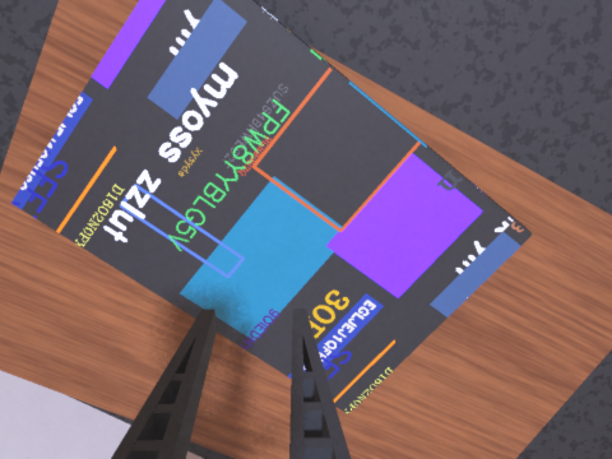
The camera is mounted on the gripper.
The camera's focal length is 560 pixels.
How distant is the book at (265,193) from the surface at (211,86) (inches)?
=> Straight-line distance, the surface at (211,86) to the book at (265,193): 2.5 inches.
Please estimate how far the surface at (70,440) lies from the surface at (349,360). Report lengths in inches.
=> The distance from the surface at (70,440) to the surface at (349,360) is 21.3 inches.
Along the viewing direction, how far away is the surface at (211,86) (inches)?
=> The z-distance from the camera to the surface at (211,86) is 11.3 inches.
